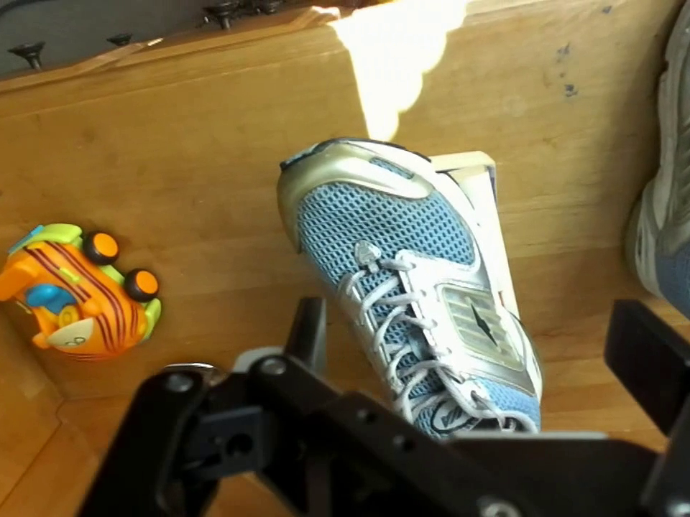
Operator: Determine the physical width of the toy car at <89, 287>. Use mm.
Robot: ~117mm
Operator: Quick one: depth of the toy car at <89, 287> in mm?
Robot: ~410mm
